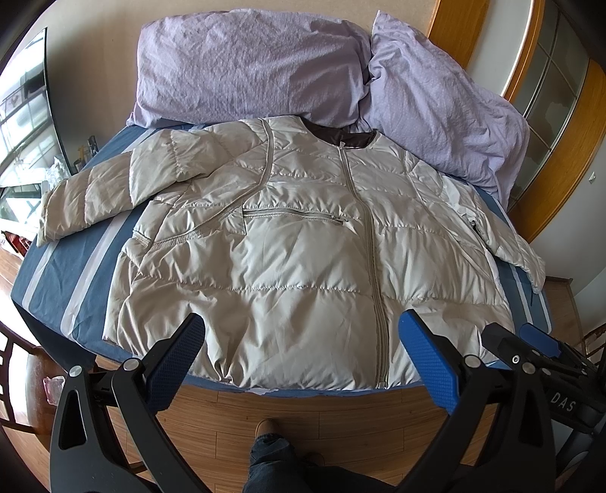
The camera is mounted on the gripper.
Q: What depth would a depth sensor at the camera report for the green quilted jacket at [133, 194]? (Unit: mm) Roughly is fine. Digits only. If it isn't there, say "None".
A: None
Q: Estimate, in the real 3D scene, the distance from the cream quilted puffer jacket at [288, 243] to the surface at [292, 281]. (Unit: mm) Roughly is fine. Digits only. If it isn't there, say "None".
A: 40
